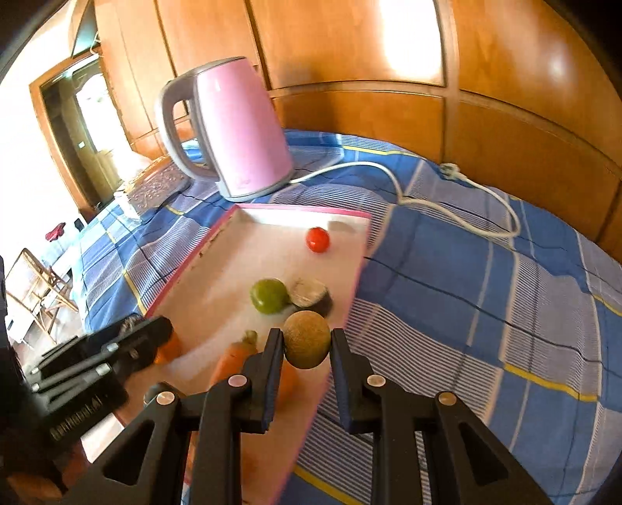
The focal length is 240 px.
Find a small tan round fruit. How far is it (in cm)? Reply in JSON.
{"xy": [305, 328], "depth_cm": 11.0}
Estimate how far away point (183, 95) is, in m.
0.238
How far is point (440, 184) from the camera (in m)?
0.328
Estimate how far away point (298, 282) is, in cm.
21.1
